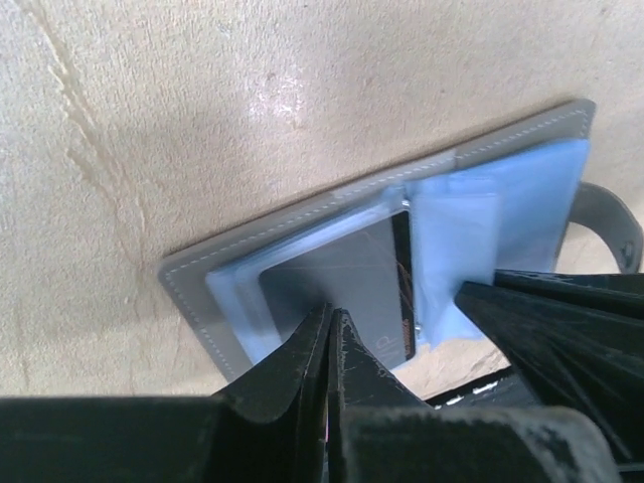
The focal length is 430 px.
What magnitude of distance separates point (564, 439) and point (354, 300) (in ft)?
0.426

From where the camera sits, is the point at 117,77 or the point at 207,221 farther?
the point at 207,221

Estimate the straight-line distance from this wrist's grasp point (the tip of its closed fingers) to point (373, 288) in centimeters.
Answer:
2.2

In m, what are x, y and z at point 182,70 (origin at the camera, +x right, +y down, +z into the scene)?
(-0.033, -0.040, 0.104)

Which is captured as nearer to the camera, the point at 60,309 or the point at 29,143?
the point at 29,143

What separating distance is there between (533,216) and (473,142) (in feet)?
0.143

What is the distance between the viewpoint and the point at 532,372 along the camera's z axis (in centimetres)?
15.5

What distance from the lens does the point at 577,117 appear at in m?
0.156

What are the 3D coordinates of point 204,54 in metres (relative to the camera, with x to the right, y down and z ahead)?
(-0.027, -0.044, 0.104)

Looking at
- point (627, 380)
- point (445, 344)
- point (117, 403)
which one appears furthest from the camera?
point (445, 344)

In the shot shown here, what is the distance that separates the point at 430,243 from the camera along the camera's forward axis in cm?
15.4

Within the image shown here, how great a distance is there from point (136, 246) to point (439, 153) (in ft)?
0.326

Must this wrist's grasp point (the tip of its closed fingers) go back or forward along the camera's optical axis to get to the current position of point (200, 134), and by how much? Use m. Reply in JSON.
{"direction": "back", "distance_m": 0.034}

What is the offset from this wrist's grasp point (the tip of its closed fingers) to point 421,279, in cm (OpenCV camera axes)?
(3.5, -1.1, 1.6)

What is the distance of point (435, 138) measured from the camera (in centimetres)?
14.1

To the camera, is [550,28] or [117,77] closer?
[117,77]

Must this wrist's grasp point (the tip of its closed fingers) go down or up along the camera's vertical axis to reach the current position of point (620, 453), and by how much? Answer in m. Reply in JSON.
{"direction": "down", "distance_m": 0.041}

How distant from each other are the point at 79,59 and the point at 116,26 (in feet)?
0.035

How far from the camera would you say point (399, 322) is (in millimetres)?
176

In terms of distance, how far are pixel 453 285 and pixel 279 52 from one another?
10.7cm

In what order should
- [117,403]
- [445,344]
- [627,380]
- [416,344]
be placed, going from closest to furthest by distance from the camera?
[117,403], [627,380], [416,344], [445,344]

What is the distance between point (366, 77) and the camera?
120 millimetres

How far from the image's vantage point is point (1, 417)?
0.111 ft

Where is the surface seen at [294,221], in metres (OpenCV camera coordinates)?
(-0.008, -0.006, 0.139)

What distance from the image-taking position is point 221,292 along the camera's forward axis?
5.58 inches

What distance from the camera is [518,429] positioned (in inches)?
1.23

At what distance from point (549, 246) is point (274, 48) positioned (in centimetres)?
14.2
